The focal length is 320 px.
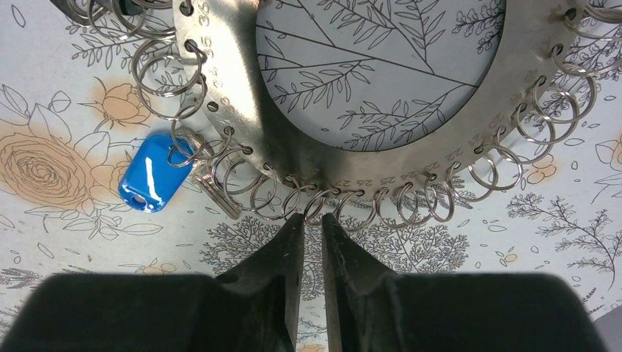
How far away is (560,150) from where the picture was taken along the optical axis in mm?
146

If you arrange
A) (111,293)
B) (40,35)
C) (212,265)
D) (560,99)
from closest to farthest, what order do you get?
1. (111,293)
2. (40,35)
3. (560,99)
4. (212,265)

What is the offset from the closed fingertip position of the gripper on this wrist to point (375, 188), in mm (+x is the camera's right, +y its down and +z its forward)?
(30, -14, 2)

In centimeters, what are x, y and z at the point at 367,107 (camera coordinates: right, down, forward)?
(2.2, -2.9, 12.9)

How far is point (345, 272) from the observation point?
7.7 cm

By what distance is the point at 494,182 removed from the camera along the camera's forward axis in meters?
0.15

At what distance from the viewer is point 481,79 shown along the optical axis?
0.404 ft

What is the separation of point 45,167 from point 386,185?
0.507ft

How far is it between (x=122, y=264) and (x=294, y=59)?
0.501ft

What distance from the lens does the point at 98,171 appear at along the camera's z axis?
0.14 m

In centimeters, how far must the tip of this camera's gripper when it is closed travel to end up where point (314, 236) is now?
2.7

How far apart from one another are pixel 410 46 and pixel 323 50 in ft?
0.10

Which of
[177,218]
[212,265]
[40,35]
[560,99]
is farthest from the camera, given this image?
[212,265]

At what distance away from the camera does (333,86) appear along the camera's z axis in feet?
0.40

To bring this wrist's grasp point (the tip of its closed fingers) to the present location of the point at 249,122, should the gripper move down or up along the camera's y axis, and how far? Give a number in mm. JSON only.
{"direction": "up", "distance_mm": 42}

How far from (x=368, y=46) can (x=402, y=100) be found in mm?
26

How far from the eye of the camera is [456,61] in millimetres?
119

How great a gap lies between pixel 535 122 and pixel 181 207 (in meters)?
0.17

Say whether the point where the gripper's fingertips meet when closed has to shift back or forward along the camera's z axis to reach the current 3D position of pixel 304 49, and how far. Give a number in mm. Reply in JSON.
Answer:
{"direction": "back", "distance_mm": 35}

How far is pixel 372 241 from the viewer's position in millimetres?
178

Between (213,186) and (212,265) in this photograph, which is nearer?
(213,186)

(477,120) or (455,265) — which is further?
(455,265)

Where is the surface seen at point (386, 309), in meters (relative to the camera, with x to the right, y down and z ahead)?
(0.008, 0.015, 0.036)

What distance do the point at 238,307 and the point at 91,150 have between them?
0.13 meters

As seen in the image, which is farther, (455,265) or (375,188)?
(455,265)

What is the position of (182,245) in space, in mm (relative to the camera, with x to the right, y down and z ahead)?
(-72, 36, 173)

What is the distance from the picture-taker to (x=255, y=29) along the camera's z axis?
0.358 ft
